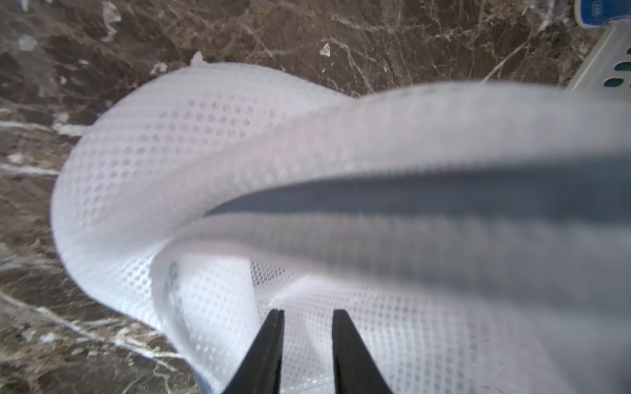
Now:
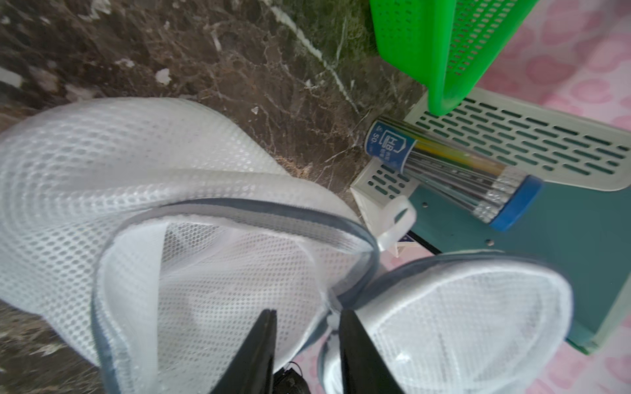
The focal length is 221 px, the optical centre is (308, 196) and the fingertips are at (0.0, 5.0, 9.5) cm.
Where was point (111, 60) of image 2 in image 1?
[146, 73]
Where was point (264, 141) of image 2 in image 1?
[357, 92]
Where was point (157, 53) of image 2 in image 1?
[180, 37]
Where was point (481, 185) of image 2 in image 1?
out of view
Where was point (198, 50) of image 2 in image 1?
[219, 4]
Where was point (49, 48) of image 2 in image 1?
[100, 89]
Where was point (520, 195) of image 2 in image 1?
out of view
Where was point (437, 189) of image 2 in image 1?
out of view
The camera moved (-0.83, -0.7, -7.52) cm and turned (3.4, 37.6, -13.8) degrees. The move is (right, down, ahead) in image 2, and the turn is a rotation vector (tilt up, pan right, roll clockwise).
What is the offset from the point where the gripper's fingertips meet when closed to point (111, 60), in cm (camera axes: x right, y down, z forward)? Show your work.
In image 1: (146, 73)
Lens distortion: small
With the camera's turn undone = (146, 73) rotated by (-3.4, -37.6, 13.8) degrees = (-240, -186)
Shift in x = -240 − 111 = -351 px
Pixels from centre = -240 − 308 = -548 px
Depth = (focal length × move right − pixels from centre × move ahead) ÷ shift = (221 × (-0.83) − (-548) × (-7.52)) ÷ (-351) = (-183.43 − 4120.96) ÷ (-351) = -4304.39 ÷ (-351) = 12.3 cm
Right of the camera ≈ -11.0 cm
Down from the camera ≈ -7.1 cm
Offset = (right, down, depth) − fingertips = (-11.0, -7.1, 12.3) − (0.0, 5.0, 9.5) = (-11.0, -12.1, 2.8) cm
Between the fingers? no
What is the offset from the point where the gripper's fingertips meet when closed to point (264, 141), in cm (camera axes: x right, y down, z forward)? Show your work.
In image 1: (357, 92)
Lens distortion: small
With the camera's turn undone = (357, 92) rotated by (-3.4, -37.6, 13.8) degrees = (231, 101)
Shift in y = 101 − 141 = -40 px
Pixels from centre = 101 − 196 = -95 px
Depth = (focal length × move down − pixels from centre × move ahead) ÷ shift = (221 × (-0.7) − (-95) × (-7.52)) ÷ (-40) = (-154.7 − 714.4) ÷ (-40) = -869.1 ÷ (-40) = 21.7 cm
Right of the camera ≈ -4.3 cm
Down from the camera ≈ -5.1 cm
Offset = (right, down, depth) − fingertips = (-4.3, -5.1, 21.7) − (0.0, 5.0, 9.5) = (-4.3, -10.1, 12.2) cm
Between the fingers? no
